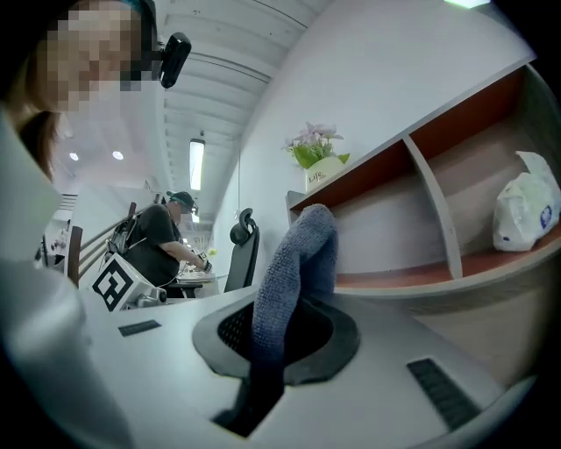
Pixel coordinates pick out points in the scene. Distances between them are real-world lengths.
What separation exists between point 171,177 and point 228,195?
141.9cm

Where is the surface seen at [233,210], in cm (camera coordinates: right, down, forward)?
(-58.0, -13.1, 156.1)

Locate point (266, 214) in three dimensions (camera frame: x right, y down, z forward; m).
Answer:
(-0.087, -0.044, 0.797)

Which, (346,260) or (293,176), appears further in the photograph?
(293,176)

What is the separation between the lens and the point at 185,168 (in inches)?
79.26

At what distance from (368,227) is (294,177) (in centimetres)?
39.4

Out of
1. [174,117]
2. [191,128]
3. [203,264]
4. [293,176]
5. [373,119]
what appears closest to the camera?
[373,119]

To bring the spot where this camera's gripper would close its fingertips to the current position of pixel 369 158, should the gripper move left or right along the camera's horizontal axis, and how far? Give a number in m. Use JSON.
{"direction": "right", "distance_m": 0.155}

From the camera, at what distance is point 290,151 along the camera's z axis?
340 mm

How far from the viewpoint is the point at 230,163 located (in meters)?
2.12

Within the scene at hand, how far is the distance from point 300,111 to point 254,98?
1188mm

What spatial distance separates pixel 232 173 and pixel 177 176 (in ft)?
4.45

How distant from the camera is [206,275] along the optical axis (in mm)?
947

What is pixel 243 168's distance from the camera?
4.454 ft

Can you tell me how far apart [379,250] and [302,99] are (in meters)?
0.78

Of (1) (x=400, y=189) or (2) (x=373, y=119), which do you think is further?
(2) (x=373, y=119)

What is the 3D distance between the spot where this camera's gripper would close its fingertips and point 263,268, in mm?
731

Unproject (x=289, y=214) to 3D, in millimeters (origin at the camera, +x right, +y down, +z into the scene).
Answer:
(24, -20, 370)

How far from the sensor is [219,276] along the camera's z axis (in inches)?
41.18

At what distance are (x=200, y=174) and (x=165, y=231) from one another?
1470mm

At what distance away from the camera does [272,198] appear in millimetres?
756

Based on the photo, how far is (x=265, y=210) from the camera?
0.82 meters

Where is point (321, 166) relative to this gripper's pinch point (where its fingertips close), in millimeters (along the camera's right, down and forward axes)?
(104, -187, 194)

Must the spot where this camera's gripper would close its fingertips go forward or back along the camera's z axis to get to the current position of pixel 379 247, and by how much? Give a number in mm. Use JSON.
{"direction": "forward", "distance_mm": 168}

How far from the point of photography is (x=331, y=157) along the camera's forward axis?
300 millimetres

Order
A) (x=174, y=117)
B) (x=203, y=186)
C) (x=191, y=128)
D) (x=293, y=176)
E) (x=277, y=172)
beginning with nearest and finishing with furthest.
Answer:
(x=293, y=176), (x=277, y=172), (x=174, y=117), (x=191, y=128), (x=203, y=186)

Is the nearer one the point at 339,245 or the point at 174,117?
the point at 339,245
